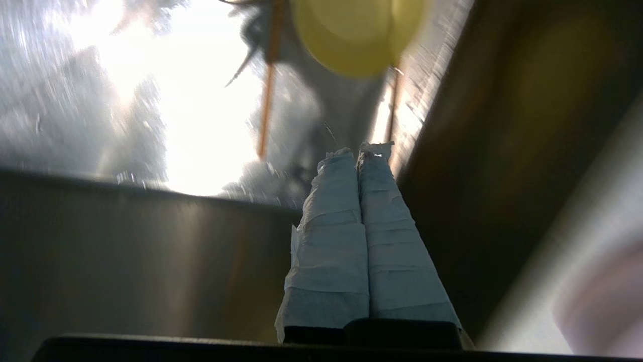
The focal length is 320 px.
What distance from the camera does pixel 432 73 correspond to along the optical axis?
358mm

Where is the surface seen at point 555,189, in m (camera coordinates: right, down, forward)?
(0.166, 0.005, 0.230)

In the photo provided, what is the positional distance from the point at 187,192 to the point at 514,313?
0.33 metres

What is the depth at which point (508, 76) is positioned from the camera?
0.912 feet

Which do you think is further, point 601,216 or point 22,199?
point 22,199

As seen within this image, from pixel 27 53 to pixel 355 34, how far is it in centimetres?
29.8

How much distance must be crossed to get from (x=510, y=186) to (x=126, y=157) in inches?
14.39

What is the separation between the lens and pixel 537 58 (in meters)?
0.26

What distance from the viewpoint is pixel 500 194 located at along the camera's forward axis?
0.27 meters

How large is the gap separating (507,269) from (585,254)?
53mm

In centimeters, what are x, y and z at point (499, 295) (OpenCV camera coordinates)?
(14.4, 9.3, 26.2)

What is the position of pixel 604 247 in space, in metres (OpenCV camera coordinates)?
(0.194, 0.045, 0.221)

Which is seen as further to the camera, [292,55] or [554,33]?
[292,55]

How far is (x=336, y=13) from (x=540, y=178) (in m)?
0.23

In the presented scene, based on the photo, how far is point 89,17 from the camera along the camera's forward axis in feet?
0.93

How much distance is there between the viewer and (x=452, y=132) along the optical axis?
1.095 feet

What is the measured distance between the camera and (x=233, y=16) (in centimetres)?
30.3

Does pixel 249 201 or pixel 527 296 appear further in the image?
pixel 249 201

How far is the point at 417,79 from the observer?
1.179 ft

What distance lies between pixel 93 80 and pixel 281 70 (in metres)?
0.18

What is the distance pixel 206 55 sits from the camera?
0.31 meters
